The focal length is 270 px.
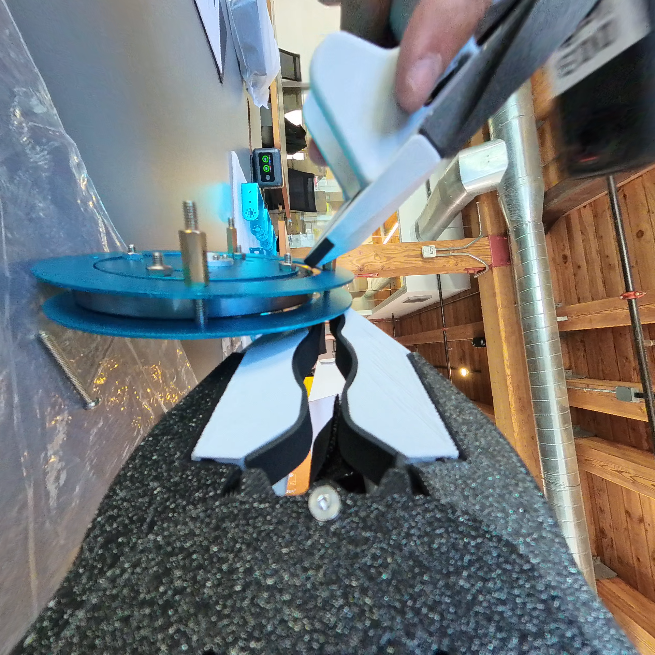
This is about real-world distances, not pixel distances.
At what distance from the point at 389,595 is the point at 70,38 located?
0.23m

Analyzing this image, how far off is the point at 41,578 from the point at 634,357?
3374mm

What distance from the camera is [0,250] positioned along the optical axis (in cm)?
9.0

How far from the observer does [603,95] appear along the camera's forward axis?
0.13 m

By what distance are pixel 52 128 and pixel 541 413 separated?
10.199ft

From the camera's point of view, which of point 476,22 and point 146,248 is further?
point 146,248

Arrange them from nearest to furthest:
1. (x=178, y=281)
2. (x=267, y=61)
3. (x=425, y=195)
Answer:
(x=178, y=281) → (x=267, y=61) → (x=425, y=195)

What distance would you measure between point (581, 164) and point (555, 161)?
3864mm

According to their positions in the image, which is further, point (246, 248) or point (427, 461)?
point (246, 248)

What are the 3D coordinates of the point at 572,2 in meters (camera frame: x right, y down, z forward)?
(0.071, -0.094, 0.079)

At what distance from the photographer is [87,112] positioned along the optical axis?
13.2cm

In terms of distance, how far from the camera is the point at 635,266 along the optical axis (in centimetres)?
220.9

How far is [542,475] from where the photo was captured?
2367 millimetres

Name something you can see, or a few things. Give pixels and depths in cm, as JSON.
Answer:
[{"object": "blue disc assembly", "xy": [191, 294], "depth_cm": 7.2}]

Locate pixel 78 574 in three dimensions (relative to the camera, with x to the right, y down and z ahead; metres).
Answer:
(-0.042, 0.041, 0.046)

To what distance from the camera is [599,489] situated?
2.58 metres

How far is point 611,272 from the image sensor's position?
2.39 metres

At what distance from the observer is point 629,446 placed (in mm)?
2300
